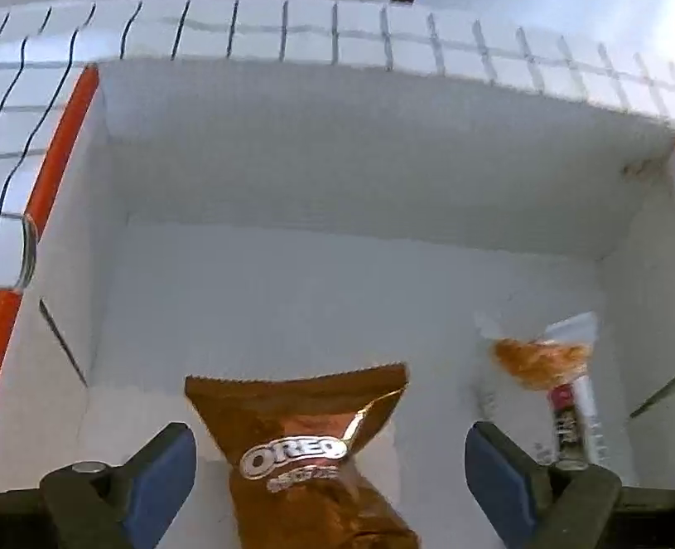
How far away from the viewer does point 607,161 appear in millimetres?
276

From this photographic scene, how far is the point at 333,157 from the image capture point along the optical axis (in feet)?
0.929

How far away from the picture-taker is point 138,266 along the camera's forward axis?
11.92 inches

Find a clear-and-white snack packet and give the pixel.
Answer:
[554, 390]

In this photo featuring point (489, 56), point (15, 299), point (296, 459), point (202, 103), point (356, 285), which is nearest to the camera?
point (15, 299)

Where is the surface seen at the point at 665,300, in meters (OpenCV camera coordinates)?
(0.156, 0.012, 0.266)

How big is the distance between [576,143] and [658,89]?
261 mm

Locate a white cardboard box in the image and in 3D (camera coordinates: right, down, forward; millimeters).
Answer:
(380, 166), at (20, -50, 287)

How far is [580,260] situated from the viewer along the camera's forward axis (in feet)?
1.102

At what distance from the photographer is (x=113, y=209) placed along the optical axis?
28.6cm

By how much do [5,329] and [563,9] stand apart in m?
1.226

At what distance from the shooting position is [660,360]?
264 millimetres

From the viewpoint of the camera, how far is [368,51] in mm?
424

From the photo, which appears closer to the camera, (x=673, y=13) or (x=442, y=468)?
(x=442, y=468)

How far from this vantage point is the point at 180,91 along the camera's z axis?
0.826ft

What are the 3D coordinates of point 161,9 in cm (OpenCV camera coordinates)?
(-13.3, -20.1, 42.8)

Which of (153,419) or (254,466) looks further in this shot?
(153,419)

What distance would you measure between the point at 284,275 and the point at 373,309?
0.156 feet

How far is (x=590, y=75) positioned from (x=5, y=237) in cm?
43.1

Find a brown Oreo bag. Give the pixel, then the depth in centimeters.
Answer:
(310, 464), 20.5 centimeters
